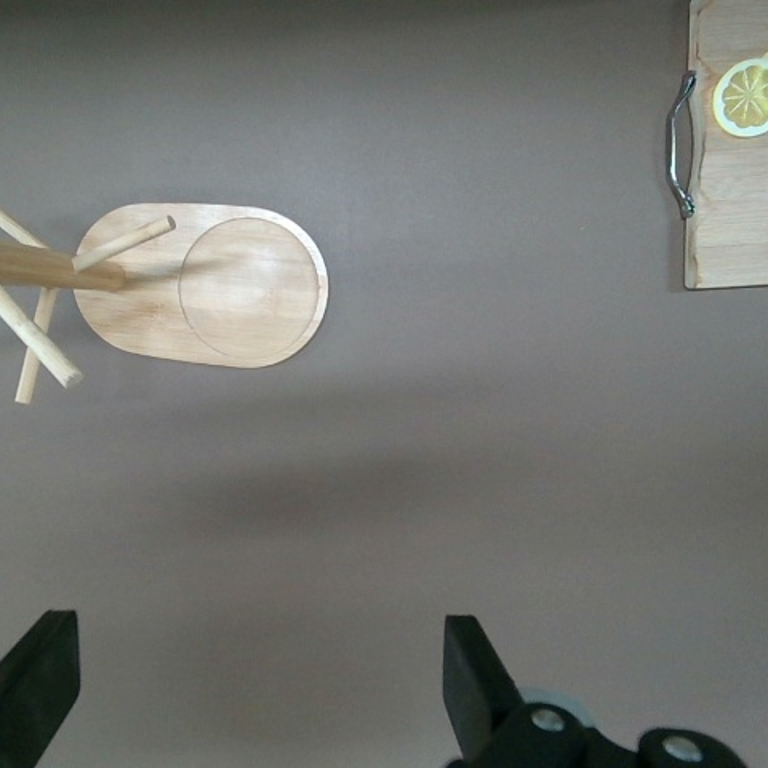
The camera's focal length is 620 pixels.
How far laterally do the gripper fingers have to travel to be aligned with the rack at [220, 284]?
[A] left by 0.061 metres
[B] right by 0.061 metres
A

Along the direction of approach, how far does the rack at [220, 284] lie ahead of the tips?
[A] 0.223 metres
[B] 0.382 metres
[C] 0.129 metres
B

Wrist camera view: which way, up or down, to aim the gripper at the rack at [220, 284]?
[A] up
[B] down
A

